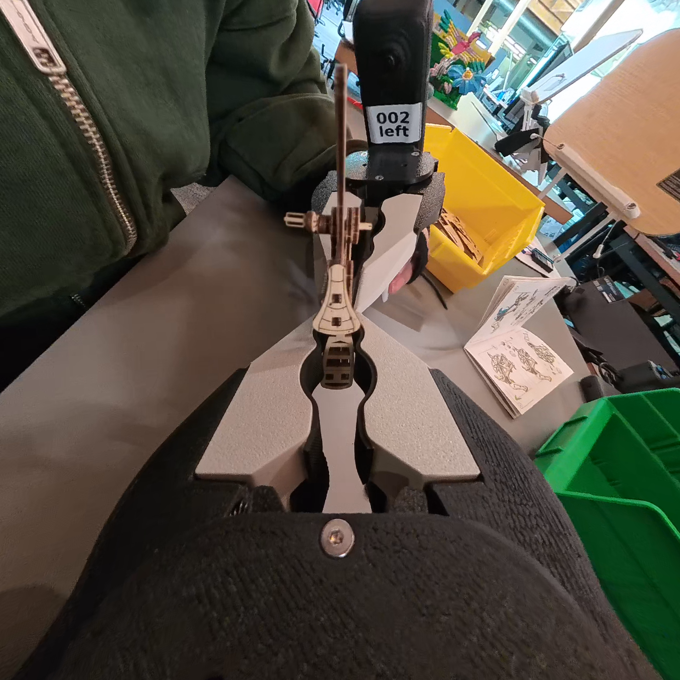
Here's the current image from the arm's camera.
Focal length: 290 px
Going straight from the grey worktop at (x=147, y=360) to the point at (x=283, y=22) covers 30.5 centimetres.
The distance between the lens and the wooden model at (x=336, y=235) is 11.9 centimetres.
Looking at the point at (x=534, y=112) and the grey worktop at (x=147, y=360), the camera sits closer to the grey worktop at (x=147, y=360).
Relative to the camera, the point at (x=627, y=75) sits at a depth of 53.9 centimetres.
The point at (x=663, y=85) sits 50.5 centimetres from the camera.
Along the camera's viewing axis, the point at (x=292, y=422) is 7.7 centimetres out.
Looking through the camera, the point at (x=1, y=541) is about 11.0 centimetres away.
